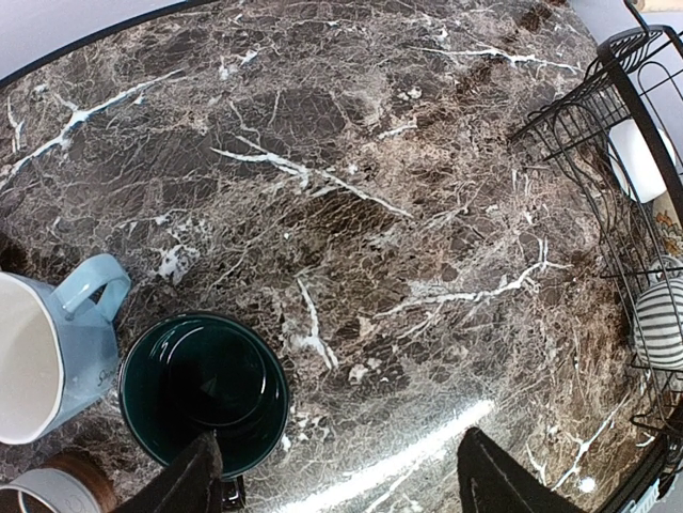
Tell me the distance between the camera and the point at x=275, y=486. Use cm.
approx. 23.8 cm

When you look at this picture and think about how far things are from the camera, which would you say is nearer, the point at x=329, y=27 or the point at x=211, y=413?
the point at x=211, y=413

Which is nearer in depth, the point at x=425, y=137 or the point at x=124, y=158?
the point at x=124, y=158

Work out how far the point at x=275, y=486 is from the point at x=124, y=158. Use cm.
approx. 28.0 cm

